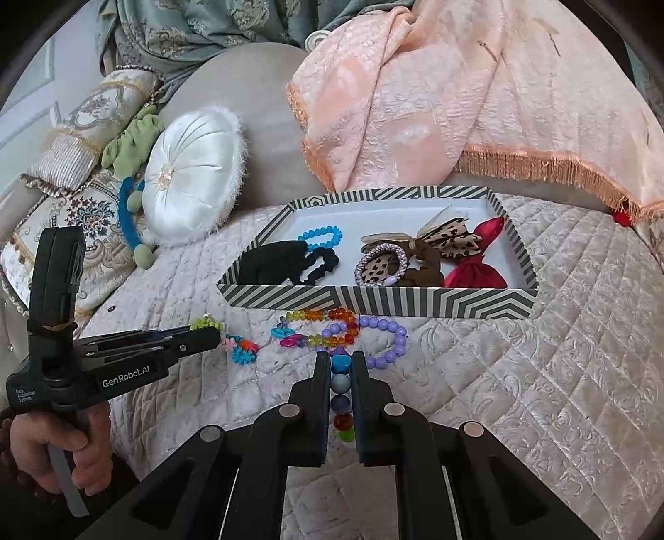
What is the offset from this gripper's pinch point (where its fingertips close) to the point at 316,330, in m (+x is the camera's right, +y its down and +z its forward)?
(-0.018, -0.004, 0.111)

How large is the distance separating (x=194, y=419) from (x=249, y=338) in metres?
0.10

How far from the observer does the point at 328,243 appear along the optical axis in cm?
33.5

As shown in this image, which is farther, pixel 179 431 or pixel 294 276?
pixel 294 276

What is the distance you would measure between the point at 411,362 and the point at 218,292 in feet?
0.91

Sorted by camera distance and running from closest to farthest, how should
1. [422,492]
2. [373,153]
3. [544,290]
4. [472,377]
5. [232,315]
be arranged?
[422,492] < [472,377] < [544,290] < [232,315] < [373,153]

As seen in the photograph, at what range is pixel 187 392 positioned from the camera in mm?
209

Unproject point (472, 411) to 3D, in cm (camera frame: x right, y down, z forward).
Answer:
(9.3, 7.8, 14.1)

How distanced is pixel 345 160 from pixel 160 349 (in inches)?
17.83

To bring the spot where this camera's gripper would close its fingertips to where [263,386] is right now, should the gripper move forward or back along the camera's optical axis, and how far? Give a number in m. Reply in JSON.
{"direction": "forward", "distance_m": 0.072}

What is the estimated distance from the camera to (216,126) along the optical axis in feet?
1.48

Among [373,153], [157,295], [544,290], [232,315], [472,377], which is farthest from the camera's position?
[373,153]

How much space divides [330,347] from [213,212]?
0.45 meters

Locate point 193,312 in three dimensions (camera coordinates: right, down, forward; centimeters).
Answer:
(-19.7, 2.3, 32.1)

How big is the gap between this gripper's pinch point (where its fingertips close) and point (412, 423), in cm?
6.4

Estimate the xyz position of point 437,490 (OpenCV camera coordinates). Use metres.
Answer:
(0.024, 0.046, 0.044)

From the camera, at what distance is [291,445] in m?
0.07

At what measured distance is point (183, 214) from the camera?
49.3 centimetres

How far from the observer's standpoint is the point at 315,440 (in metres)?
0.07

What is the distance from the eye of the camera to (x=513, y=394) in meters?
0.14

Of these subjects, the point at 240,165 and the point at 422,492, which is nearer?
the point at 422,492

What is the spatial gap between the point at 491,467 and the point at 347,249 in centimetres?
29.6

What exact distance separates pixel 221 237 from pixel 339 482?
50.7 cm

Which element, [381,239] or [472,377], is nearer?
[472,377]

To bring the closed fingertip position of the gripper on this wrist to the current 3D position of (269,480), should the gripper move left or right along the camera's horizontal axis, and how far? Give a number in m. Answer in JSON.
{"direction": "left", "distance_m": 0.017}

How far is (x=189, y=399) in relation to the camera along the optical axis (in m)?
0.20

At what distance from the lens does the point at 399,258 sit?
235 mm
